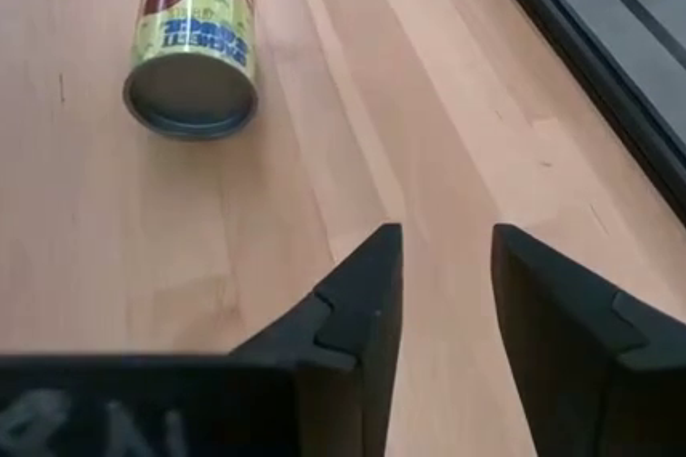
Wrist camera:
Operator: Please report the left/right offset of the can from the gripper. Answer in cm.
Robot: 11.8 centimetres left
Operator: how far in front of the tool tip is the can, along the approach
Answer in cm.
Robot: 16.5 centimetres
